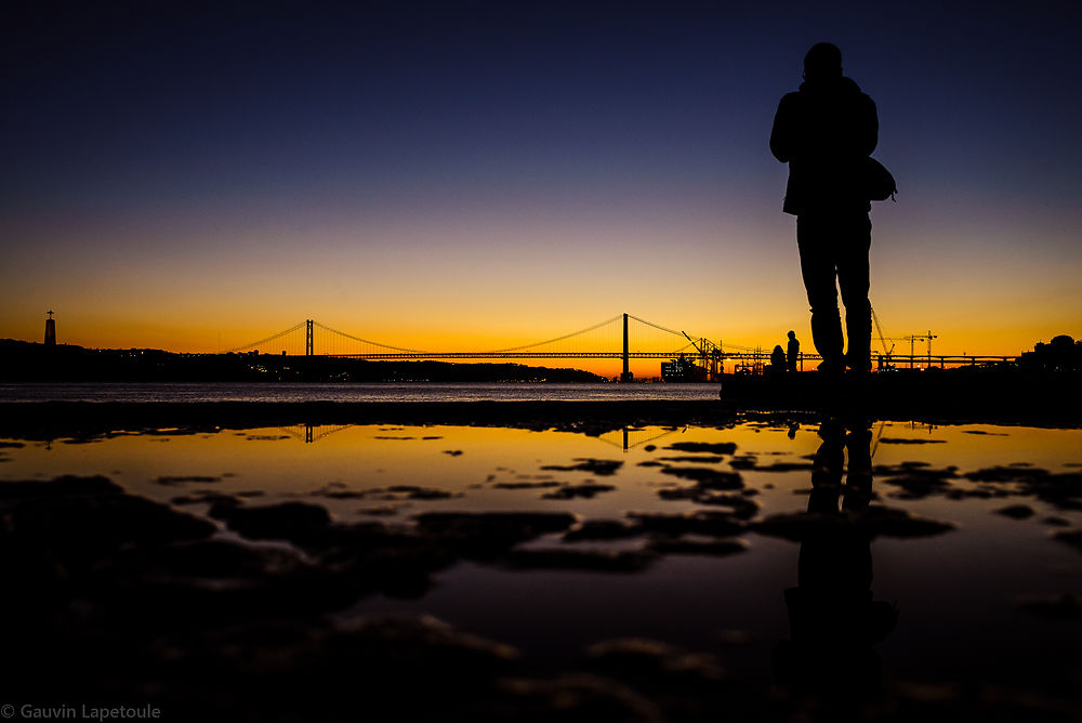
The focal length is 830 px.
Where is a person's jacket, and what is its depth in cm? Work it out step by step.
Position in the image: (825, 145)
Edge pixels: (821, 211), (830, 79)
Size in the image = √((830 - 821)² + (211 - 79)²) = 132 px
Actual size ≈ 70.0 cm
Distance from the camera = focal length × actual size / size in the image = 830 × 70.0 / 132 = 440.2 cm
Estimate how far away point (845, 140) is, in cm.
437.9
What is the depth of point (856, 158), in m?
4.411
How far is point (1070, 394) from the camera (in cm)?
522.3
